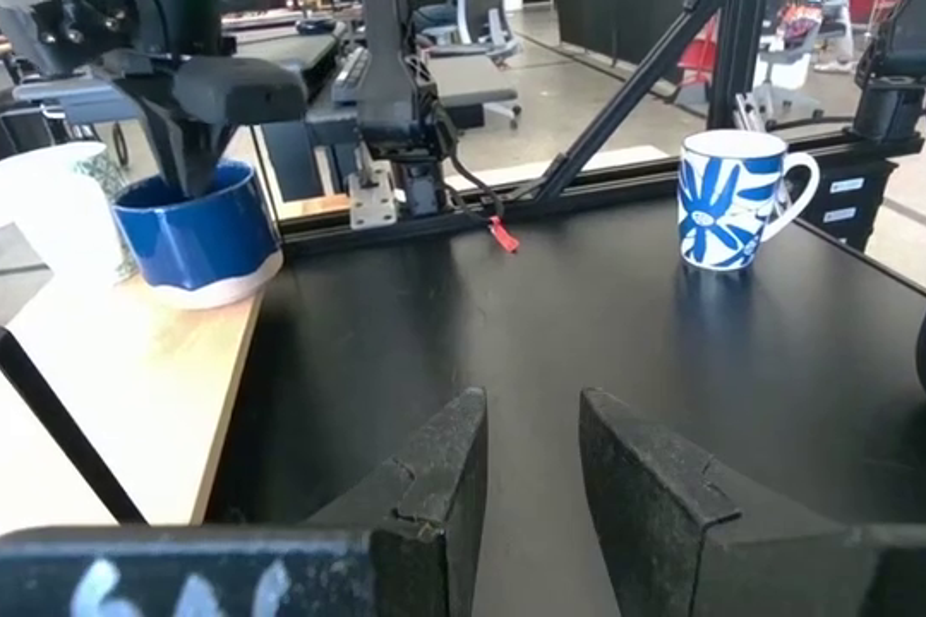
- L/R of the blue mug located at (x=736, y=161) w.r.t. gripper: right
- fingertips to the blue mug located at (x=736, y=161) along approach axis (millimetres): 354
